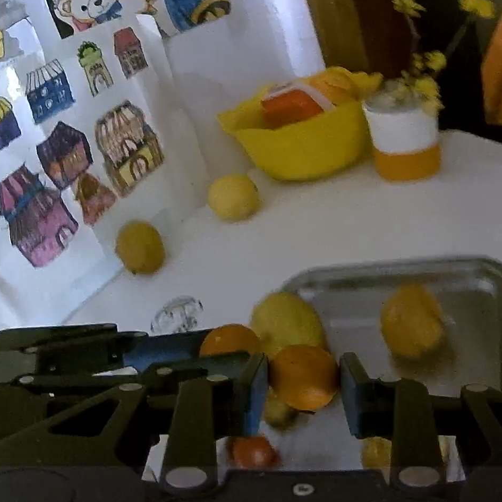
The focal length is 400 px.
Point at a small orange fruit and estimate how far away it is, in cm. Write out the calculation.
Pixel: (303, 372)
Endpoints: (304, 345), (304, 410)
Size in pixels = 410 - 345 = 65 px
Physical size ≈ 2.4 cm
Distance from the camera = focal length · physical size / size in pixels = 400 · 2.4 / 65 = 14.8 cm
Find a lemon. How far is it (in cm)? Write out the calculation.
Pixel: (232, 197)
Endpoints: (208, 203), (257, 193)
Size in pixels = √((257 - 208)² + (203 - 193)²) = 50 px
Physical size ≈ 6.2 cm
Distance from the camera = focal length · physical size / size in pixels = 400 · 6.2 / 50 = 49.6 cm
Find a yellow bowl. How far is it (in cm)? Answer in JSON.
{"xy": [324, 144], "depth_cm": 44.6}
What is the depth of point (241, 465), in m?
0.23
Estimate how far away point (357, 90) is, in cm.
50.5
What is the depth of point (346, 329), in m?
0.31
